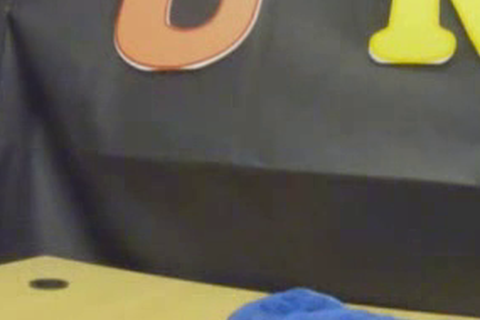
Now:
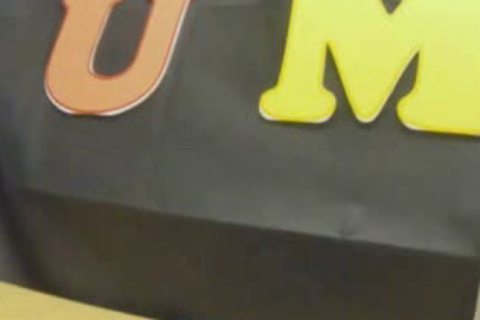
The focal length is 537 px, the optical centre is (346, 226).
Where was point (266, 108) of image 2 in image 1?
[378, 50]
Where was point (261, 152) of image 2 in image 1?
[375, 97]
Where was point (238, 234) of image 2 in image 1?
[357, 189]
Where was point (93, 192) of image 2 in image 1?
[180, 153]
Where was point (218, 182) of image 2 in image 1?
[330, 133]
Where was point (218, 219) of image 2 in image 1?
[332, 173]
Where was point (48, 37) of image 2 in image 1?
out of view
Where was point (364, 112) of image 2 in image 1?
out of view
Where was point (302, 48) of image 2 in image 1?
out of view
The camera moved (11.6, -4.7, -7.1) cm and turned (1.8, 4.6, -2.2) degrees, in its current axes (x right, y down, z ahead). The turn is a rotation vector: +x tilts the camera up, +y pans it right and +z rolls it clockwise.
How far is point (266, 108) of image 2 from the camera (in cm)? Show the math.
Match in image 1: (378, 50)
Lens distortion: too large to triangulate
Depth ≈ 76.4 cm
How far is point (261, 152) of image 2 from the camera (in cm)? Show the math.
Match in image 1: (375, 97)
Lens distortion: too large to triangulate
Depth ≈ 76.0 cm
